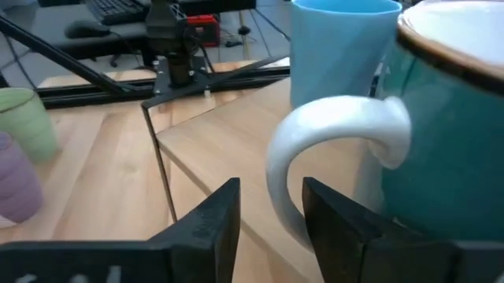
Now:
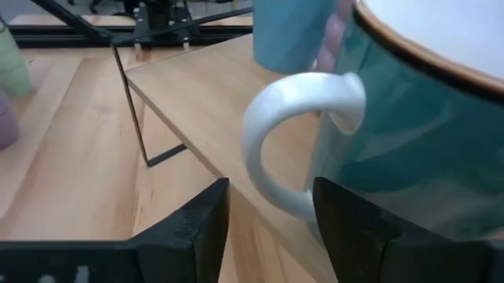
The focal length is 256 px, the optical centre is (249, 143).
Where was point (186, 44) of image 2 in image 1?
[207, 91]
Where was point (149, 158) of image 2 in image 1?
[179, 220]
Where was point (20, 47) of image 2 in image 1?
[47, 109]
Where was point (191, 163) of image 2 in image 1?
hidden
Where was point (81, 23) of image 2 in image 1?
[105, 81]
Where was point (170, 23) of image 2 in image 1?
[190, 73]
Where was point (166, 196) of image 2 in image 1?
hidden
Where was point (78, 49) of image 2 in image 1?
[101, 105]
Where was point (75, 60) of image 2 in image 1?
[98, 117]
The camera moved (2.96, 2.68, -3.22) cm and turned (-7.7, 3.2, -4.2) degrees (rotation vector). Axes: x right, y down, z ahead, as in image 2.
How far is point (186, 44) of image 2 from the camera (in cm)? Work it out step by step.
Match in image 1: (207, 91)
Lens distortion: small
Without the rotation = (207, 91) rotated by (7.7, -3.2, 4.2) degrees = (196, 50)
Parallax in x = 196 − 186 = 10 px
Pixels from centre = 196 − 249 = -53 px
Depth = (focal length × move right − pixels from centre × move ahead) ÷ parallax = (256 × 2.96 − (-53) × (-3.22)) ÷ 10 = (757.76 − 170.66) ÷ 10 = 587.1 ÷ 10 = 58.7 cm
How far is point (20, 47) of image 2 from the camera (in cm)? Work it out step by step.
Match in image 1: (47, 109)
Lens distortion: small
Without the rotation = (47, 109) rotated by (7.7, -3.2, 4.2) degrees = (20, 54)
Parallax in y = 54 − 47 = 7 px, too small to triangulate
Depth ≈ 53.8 cm
